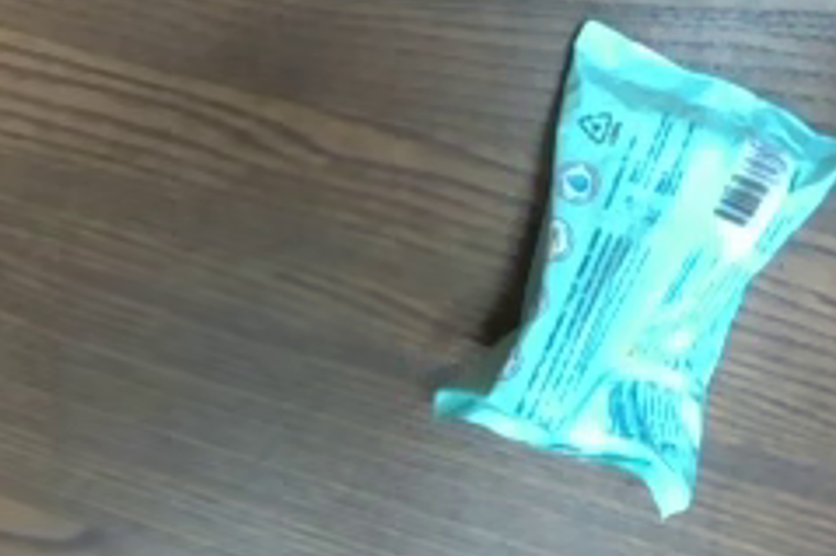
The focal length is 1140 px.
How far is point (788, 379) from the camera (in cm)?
35.2
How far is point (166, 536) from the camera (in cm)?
39.7
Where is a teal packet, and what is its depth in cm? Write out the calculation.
Position in the image: (697, 173)
Endpoints: (554, 448), (722, 82)
Size in pixels = √((722 − 554)² + (448 − 82)²) = 403 px
Physical size ≈ 12.0 cm
Distance from the camera = focal length × physical size / size in pixels = 1140 × 12.0 / 403 = 33.9 cm
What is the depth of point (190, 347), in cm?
38.7
